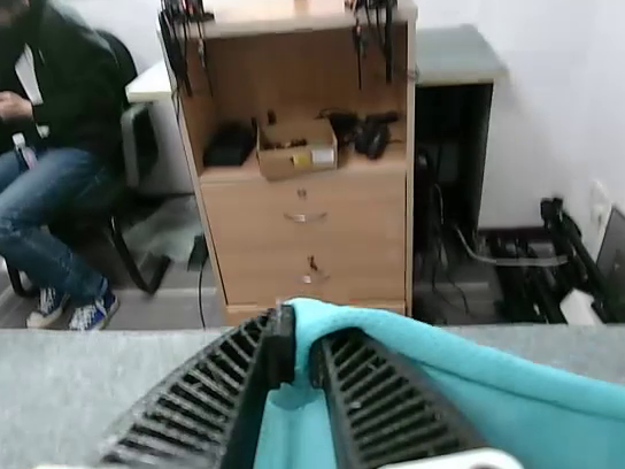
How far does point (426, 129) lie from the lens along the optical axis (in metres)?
1.735

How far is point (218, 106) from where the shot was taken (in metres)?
1.499

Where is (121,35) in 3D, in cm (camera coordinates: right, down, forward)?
(-67.1, -69.9, 183.9)

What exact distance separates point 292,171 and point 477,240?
0.912 meters

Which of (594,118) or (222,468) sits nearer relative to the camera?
(222,468)

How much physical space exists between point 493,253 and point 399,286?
1.887 feet

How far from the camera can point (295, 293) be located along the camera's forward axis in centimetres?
154.0

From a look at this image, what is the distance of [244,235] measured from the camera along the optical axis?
4.761 ft

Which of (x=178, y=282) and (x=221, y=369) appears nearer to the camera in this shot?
(x=221, y=369)

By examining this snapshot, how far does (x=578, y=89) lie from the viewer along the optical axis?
5.304 feet

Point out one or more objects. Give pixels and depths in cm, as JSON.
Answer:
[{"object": "cabinet", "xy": [342, 246], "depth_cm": 144.8}]

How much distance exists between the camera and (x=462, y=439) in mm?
85

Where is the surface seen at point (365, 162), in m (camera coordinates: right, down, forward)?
(0.140, -0.189, 1.367)

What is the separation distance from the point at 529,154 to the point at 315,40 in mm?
880

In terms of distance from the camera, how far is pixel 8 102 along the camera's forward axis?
4.903ft

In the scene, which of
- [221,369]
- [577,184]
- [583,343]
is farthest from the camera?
[577,184]

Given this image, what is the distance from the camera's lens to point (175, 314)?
1.837 metres

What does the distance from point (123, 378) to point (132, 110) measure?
120.3 cm
